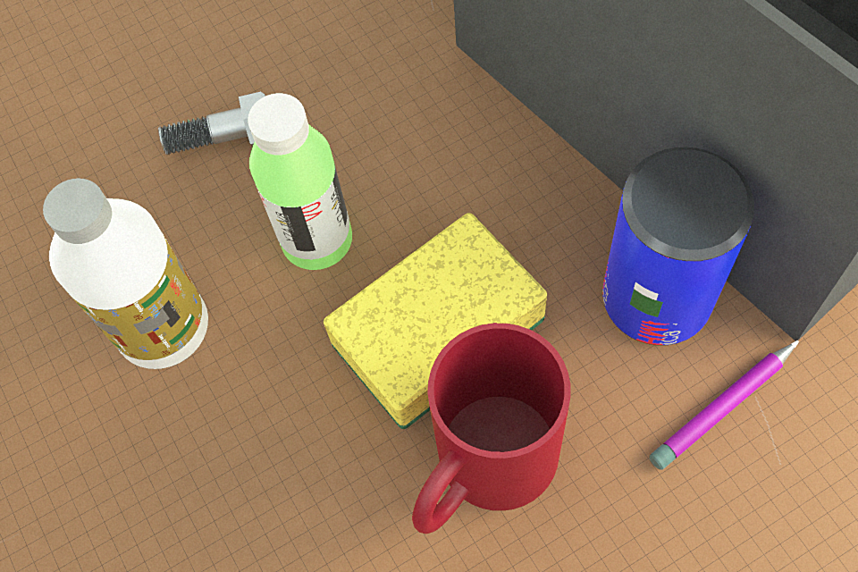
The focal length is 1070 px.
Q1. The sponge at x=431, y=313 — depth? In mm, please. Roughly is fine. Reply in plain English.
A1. Close to 616mm.

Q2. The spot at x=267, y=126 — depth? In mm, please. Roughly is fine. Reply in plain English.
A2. Close to 559mm.

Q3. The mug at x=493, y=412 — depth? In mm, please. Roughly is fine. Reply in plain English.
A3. Close to 624mm.

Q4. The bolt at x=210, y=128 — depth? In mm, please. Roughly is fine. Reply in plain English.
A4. Close to 695mm.

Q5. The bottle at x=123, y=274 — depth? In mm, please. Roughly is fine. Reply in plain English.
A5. Close to 553mm.

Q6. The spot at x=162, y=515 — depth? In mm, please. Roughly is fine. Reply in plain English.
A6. Close to 614mm.

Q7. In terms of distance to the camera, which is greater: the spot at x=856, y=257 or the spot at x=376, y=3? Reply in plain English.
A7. My answer is the spot at x=376, y=3.

